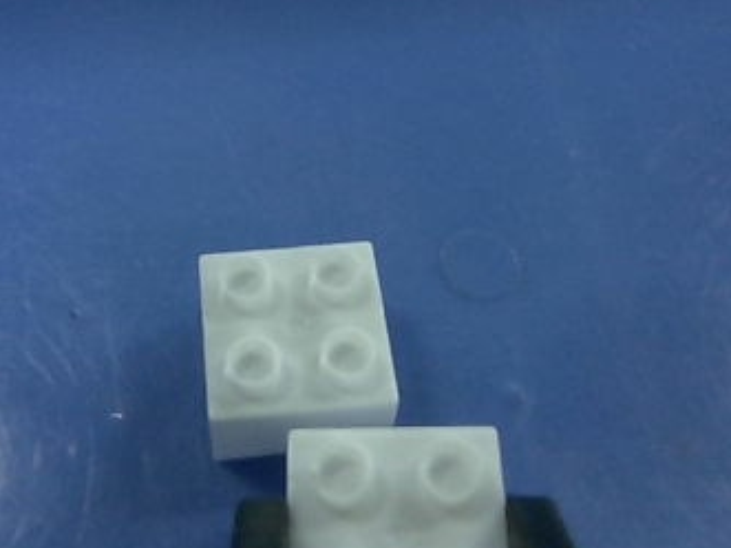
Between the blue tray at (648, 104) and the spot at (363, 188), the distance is 0.071 meters.
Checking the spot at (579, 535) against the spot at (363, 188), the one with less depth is the spot at (579, 535).
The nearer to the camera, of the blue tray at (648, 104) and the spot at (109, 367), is the spot at (109, 367).
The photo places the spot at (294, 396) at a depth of 0.172 meters.
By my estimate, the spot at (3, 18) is 0.235 meters from the camera.
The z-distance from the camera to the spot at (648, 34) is 0.247 meters.
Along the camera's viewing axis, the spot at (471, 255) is 0.212 meters out.
